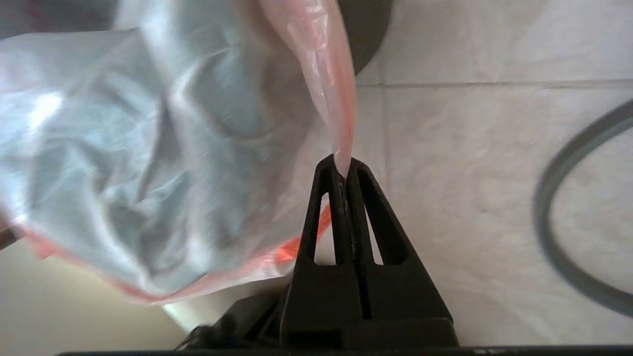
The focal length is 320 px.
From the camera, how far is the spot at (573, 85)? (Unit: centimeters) 27
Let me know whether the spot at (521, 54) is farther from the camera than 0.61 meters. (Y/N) N
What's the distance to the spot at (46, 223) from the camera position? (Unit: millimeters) 175
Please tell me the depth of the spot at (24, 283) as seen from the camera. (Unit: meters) 0.79
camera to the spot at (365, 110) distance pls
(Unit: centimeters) 37
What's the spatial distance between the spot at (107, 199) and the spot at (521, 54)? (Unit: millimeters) 328
